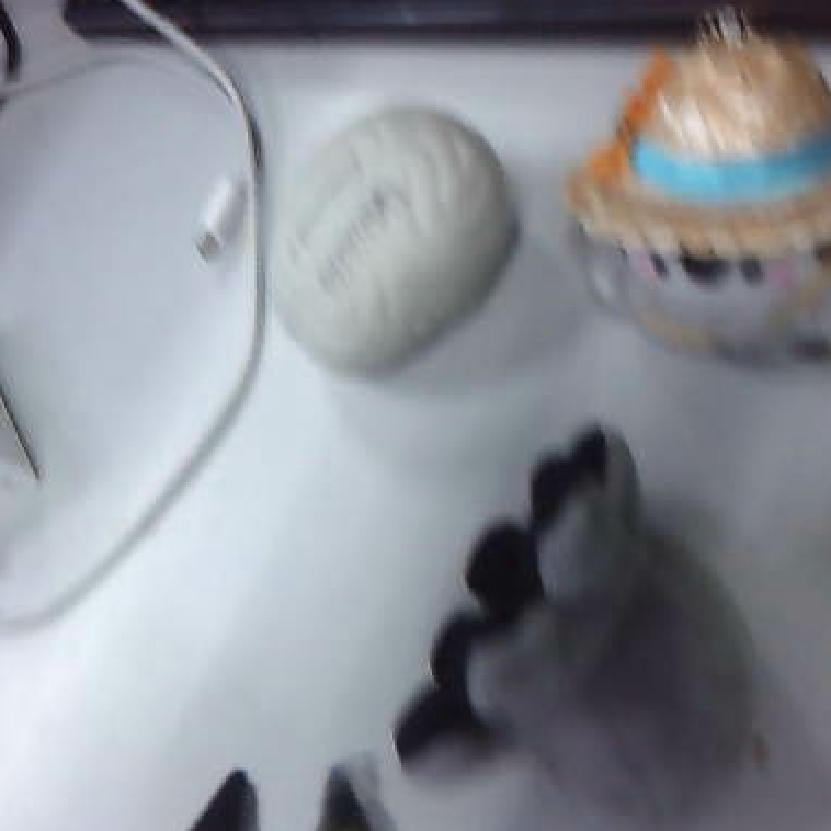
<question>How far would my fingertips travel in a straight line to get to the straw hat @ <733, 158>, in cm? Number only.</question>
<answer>15.3</answer>
